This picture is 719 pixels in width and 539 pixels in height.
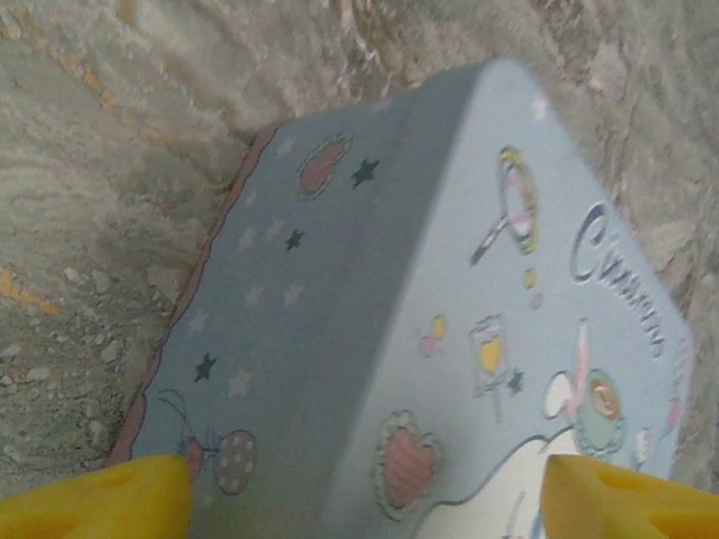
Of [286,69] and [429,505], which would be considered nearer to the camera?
[429,505]

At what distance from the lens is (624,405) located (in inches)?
5.75

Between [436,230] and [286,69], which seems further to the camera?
[286,69]

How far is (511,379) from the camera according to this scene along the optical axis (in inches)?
4.17

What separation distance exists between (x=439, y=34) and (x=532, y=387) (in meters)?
0.14

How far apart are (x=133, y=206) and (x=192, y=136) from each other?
0.078 feet

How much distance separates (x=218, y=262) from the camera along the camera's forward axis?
0.421 ft

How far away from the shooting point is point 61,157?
0.370 feet

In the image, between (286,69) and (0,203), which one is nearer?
(0,203)

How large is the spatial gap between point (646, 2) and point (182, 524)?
389 millimetres

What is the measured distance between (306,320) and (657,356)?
0.12 meters

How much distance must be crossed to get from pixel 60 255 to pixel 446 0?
16.3 centimetres

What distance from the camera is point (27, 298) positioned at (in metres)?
0.11

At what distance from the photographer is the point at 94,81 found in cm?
11.6

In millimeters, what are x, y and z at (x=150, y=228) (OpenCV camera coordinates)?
(-51, -10, 128)

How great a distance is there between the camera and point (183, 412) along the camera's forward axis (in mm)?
109

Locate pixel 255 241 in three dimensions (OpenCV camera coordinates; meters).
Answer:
(-0.024, -0.006, 0.121)

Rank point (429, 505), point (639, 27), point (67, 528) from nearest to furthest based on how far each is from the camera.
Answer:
point (67, 528)
point (429, 505)
point (639, 27)

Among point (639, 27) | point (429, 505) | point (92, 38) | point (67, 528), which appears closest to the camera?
point (67, 528)

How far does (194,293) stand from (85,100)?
1.93 inches

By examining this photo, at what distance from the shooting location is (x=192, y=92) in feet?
0.44

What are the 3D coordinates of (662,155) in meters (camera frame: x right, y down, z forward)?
(0.217, -0.082, 0.384)

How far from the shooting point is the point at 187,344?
0.12 meters
